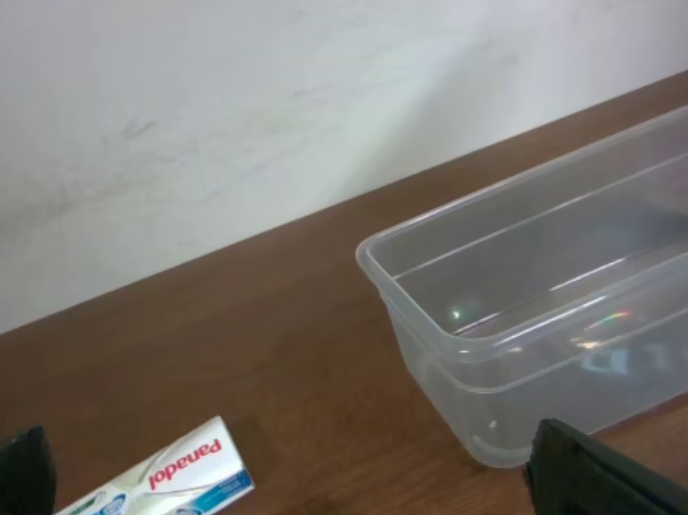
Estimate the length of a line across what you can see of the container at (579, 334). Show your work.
Real size ≈ 15.0 cm
Edge pixels: (558, 160), (660, 401)
Size in pixels = sqrt((660 - 558)^2 + (401 - 160)^2) = 262 px
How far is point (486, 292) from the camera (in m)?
0.336
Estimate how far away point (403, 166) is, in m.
0.632
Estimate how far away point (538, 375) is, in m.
0.224
